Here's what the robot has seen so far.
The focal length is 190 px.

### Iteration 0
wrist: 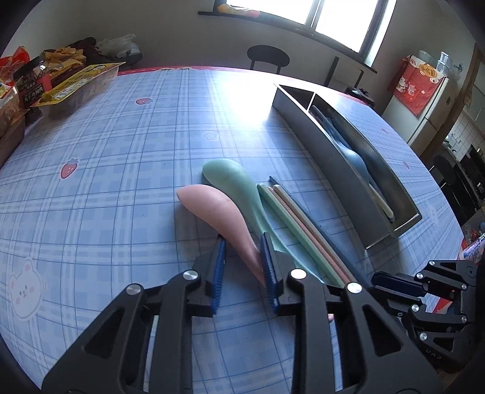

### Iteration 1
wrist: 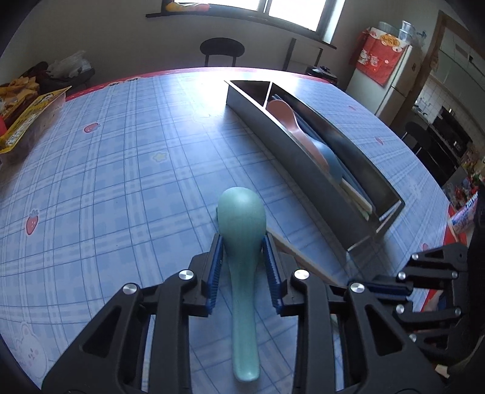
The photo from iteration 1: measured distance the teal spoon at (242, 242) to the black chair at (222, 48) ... 1.067 metres
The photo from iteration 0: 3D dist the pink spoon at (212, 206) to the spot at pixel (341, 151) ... 0.144 metres
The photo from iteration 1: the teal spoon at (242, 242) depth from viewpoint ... 0.119 metres
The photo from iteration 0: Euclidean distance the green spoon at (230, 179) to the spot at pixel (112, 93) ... 0.309 metres
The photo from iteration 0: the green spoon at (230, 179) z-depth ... 0.148 metres
